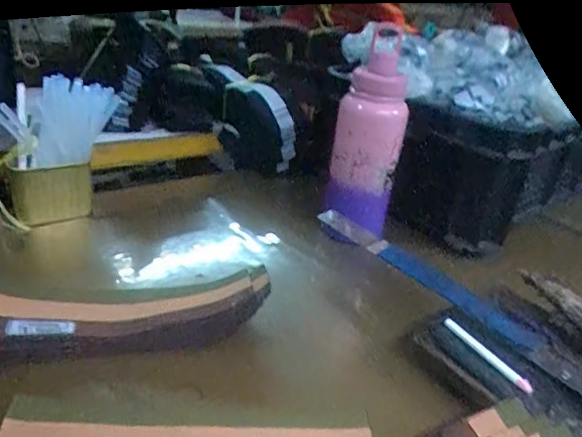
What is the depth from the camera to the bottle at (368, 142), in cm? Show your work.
Opposite edges: (394, 24), (349, 220)
Actual size across the view ≈ 26.4 cm
Apparent size = sqrt((394 - 349)^2 + (220 - 24)^2) = 201 px
Focal length ≈ 500 px
Distance from the camera = focal length * actual size / apparent size = 500 * 26.4 / 201 = 65.7 cm
